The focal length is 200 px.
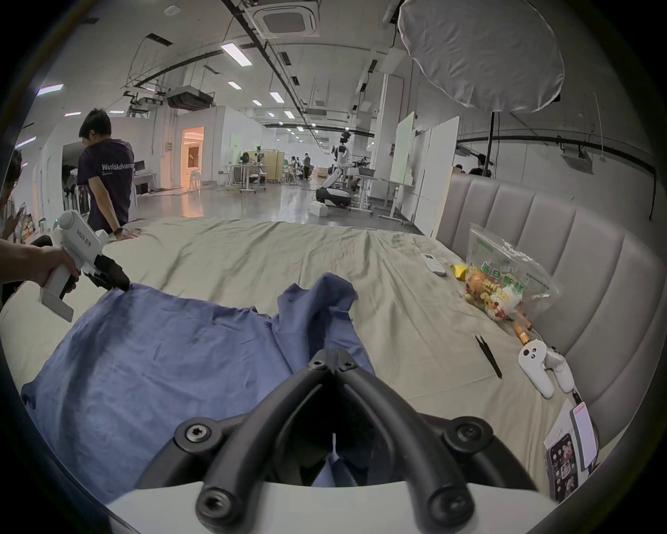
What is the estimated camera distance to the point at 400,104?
4.182 metres

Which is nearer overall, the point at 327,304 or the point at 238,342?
the point at 238,342

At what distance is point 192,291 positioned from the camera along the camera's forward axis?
338 mm

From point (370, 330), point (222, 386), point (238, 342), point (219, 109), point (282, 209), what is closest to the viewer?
point (222, 386)

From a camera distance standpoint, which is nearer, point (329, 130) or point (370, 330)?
point (370, 330)

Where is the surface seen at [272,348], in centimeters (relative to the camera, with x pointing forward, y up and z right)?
(26.4, -11.9, -9.0)

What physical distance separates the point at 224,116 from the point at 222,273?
7404 millimetres

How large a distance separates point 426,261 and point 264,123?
7.848m

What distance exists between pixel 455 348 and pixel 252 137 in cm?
787.1

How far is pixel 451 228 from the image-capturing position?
76.7 centimetres

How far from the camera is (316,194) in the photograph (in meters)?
3.717

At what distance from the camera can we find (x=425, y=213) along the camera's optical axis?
8.925 feet

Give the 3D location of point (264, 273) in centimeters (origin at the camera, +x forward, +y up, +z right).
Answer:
(44.4, -1.4, -16.2)

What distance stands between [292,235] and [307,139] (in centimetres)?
678.8

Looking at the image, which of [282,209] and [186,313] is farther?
[282,209]

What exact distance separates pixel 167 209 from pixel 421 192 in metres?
4.959

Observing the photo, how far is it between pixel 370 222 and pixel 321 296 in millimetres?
2965

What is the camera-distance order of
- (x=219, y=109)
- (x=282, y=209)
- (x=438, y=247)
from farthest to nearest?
(x=219, y=109), (x=282, y=209), (x=438, y=247)

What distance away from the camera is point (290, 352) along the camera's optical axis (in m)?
0.259

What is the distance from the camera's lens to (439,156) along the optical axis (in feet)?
7.308

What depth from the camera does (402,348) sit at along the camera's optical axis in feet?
0.960

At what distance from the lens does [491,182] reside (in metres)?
0.525

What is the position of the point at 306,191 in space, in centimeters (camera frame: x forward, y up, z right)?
(532.9, 216.0, -77.9)
